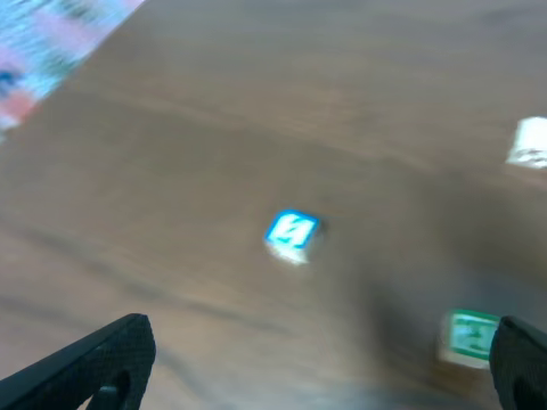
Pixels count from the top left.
Input: I need to line up with the soccer-ball block located at (290,234). How far sideways (metres)? Use a full sentence.
Output: In the left-right direction, the soccer-ball block located at (290,234) is displaced from the claw by 0.024 metres left.
Input: Would the gripper still be short of the soccer-ball block located at (290,234) after advancing 0.097 metres in the direction it points? Reply YES or NO.
Output: YES.
Input: Relative to the gripper, how far over to the left or right is the cube located at (543,137) (metres)? Use a full sentence.
Output: For the fingers to line up with the cube located at (543,137), the hand should shift 0.194 metres right.
Input: Please tell me the depth of the cube located at (543,137) as seen from the camera. Give it in metres. Use a full sentence.
Output: From where the picture was taken, the cube located at (543,137) is about 0.318 metres away.
